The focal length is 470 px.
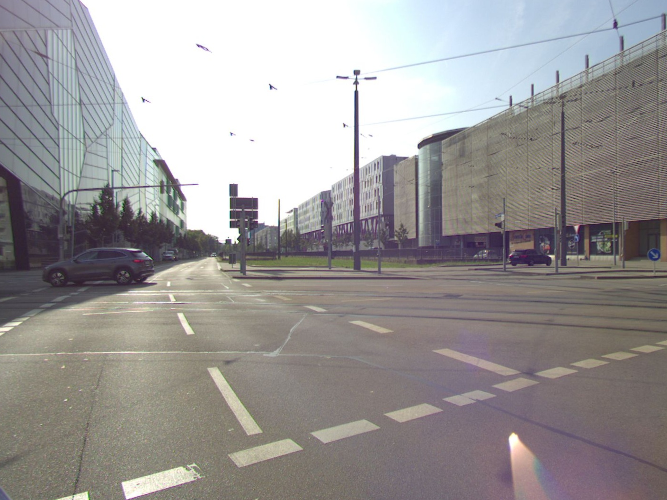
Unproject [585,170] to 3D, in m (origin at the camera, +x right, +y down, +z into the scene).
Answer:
(31.70, -9.77, 57.72)

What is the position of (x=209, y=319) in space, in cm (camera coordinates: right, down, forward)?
(-251, 137, 981)

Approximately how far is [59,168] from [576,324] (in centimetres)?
4593

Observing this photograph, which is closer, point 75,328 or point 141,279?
point 75,328

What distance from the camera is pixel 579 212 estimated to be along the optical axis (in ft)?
191

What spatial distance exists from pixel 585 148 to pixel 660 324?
57.0 meters

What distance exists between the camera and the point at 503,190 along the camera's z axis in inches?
2906

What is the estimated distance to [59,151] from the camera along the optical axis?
1703 inches

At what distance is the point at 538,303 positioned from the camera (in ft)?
38.5

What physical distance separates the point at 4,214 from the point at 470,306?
1549 inches

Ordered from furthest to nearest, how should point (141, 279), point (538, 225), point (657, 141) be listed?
point (538, 225)
point (657, 141)
point (141, 279)

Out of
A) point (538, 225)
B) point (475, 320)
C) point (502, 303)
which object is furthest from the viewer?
point (538, 225)

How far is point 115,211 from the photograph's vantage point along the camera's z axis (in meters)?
39.4

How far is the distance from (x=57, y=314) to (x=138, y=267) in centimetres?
949

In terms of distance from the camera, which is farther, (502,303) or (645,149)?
(645,149)

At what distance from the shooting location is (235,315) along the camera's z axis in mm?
10414

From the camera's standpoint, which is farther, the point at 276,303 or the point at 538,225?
the point at 538,225

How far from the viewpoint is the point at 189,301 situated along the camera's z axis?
13732mm

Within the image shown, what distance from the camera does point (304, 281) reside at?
2247 cm

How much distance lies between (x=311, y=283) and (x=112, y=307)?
972 centimetres

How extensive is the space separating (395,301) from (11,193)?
1311 inches

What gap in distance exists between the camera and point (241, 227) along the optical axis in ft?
92.8

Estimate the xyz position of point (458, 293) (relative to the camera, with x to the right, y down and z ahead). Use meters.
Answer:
(4.02, 1.36, 14.97)
